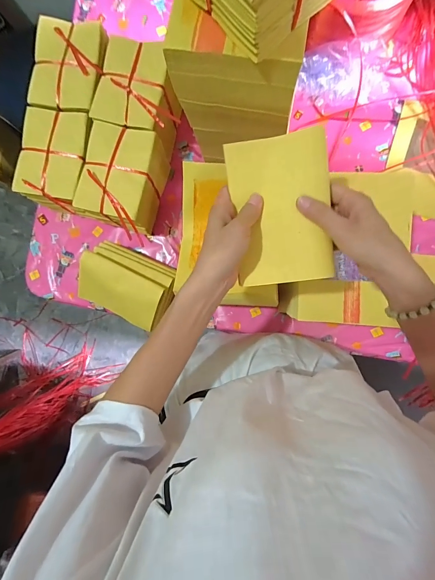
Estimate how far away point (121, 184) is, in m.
0.511
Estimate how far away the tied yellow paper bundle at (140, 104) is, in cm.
58.0
